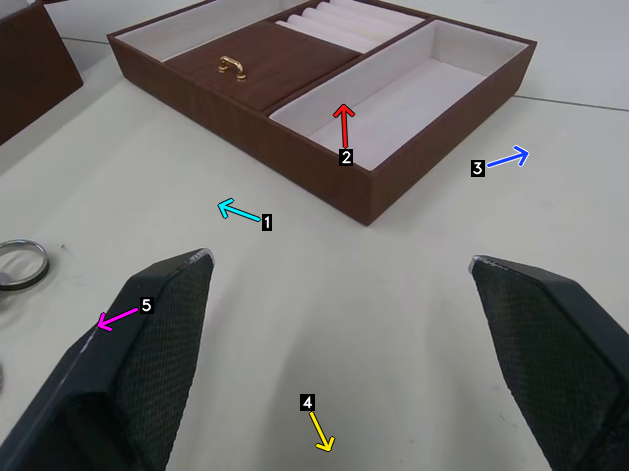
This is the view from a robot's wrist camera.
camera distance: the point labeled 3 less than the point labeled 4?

No.

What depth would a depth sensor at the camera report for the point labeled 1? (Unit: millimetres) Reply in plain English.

The camera sees the point labeled 1 at a depth of 174 millimeters.

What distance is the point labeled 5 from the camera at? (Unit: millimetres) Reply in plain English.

The point labeled 5 is at a depth of 63 millimeters.

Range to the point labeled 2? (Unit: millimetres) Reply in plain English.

The distance between the lens and the point labeled 2 is 216 millimeters.

